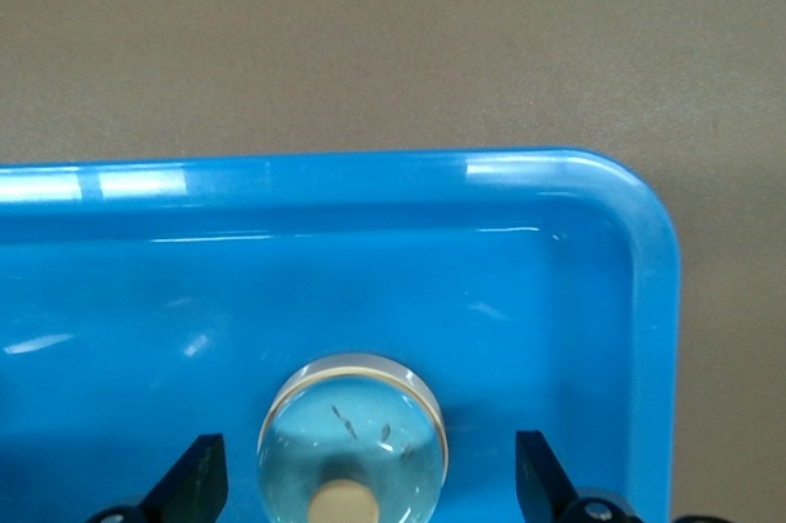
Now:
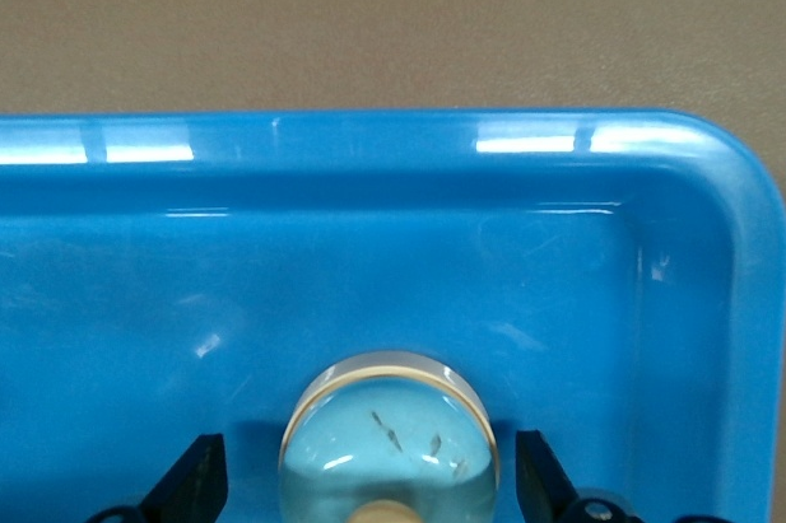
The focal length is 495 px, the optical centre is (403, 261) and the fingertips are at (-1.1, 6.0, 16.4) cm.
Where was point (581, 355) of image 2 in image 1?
[518, 351]
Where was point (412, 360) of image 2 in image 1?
[370, 360]
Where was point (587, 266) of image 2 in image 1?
[521, 276]
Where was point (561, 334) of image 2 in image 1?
[500, 334]
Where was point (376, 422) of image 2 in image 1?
[336, 415]
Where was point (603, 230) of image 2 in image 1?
[532, 245]
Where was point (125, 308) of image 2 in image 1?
[120, 319]
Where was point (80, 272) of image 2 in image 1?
[79, 290]
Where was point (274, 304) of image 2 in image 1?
[253, 314]
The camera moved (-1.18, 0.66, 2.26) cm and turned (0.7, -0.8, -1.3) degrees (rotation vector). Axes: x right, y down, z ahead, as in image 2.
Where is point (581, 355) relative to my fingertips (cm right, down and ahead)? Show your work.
Same point in image 1: (518, 351)
Lens distortion: small
Corrected for the turn = (518, 351) rotated by (-0.7, 0.8, 1.3) degrees = (523, 360)
Disparity in x = 523 - 581 = -58 px
Pixels from centre = 523 - 403 = 120 px
Depth = (focal length · move right - pixels from centre · move ahead) / disparity = (495 · (-1.18) - 120 · 2.26) / (-58) = (-584.1 - 271.2) / (-58) = -855.3 / (-58) = 14.7 cm
Right of the camera = (x - centre x) · depth / focal length = (581 - 403) · 14.7 / 495 = 5.3 cm
Down from the camera = (y - centre y) · depth / focal length = (355 - 261) · 14.7 / 495 = 2.8 cm
From the fingertips = (right, down, depth) - fingertips = (5.3, 2.8, 14.7) - (-1.1, 6.0, 16.4) = (6.4, -3.2, -1.7) cm
If I closed now, would that point be between the fingertips? no
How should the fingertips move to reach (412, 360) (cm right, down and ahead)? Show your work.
Same point in image 1: (370, 360)
Lens distortion: small
Corrected for the turn = (370, 360) rotated by (-0.7, 0.8, 1.3) degrees = (375, 366)
Disparity in x = 375 - 412 = -37 px
Pixels from centre = 375 - 403 = -28 px
Depth = (focal length · move right - pixels from centre · move ahead) / disparity = (495 · (-1.18) - (-28) · 2.26) / (-37) = (-584.1 - (-63.28)) / (-37) = -520.82 / (-37) = 14.1 cm
Right of the camera = (x - centre x) · depth / focal length = (412 - 403) · 14.1 / 495 = 0.3 cm
Down from the camera = (y - centre y) · depth / focal length = (360 - 261) · 14.1 / 495 = 2.8 cm
From the fingertips = (right, down, depth) - fingertips = (0.3, 2.8, 14.1) - (-1.1, 6.0, 16.4) = (1.4, -3.2, -2.3) cm
If I closed now, would that point be between the fingertips? no
